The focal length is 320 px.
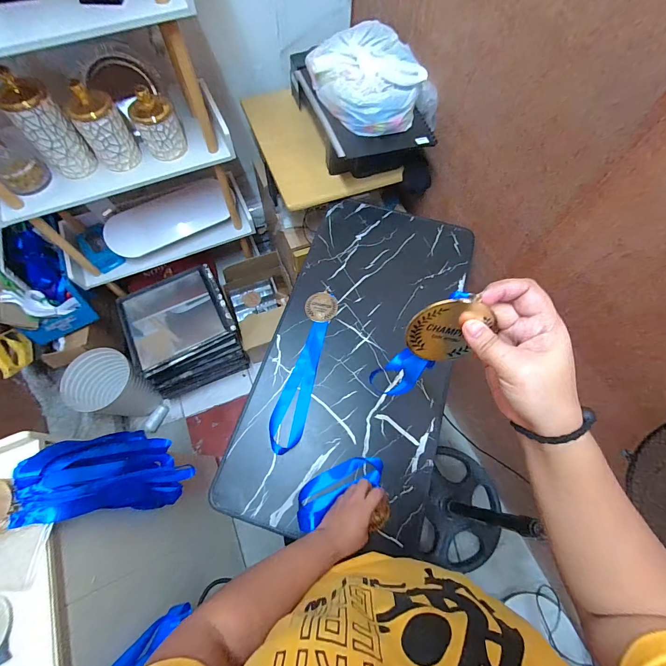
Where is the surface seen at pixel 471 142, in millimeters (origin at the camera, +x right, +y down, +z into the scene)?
(326, -449, 762)

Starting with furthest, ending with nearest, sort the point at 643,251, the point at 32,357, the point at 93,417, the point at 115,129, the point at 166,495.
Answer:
the point at 93,417 → the point at 32,357 → the point at 115,129 → the point at 166,495 → the point at 643,251

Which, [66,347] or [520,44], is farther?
[66,347]

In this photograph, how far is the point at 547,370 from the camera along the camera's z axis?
0.24 metres

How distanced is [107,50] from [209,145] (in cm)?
34.6

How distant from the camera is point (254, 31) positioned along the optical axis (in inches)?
38.82

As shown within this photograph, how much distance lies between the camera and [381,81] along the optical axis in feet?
2.37

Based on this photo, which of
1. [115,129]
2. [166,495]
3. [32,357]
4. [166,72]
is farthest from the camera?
[32,357]

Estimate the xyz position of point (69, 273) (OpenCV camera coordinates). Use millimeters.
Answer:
(-876, -196, 1074)

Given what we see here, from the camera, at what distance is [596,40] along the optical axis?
0.48 m

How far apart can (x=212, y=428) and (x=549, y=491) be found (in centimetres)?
129.6

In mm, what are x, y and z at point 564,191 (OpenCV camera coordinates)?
(433, -265, 606)

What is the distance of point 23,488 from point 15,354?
859 mm

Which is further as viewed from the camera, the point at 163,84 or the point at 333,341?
the point at 163,84

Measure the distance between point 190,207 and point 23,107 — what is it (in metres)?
0.63

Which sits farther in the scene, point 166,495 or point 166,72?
point 166,72

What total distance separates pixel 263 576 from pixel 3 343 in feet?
3.88

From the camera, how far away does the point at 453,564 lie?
3.866 ft

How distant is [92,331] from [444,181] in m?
1.28

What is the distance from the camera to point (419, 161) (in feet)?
2.99

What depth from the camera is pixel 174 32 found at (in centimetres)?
67.4

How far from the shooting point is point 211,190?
1.38m

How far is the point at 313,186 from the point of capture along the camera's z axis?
34.16 inches
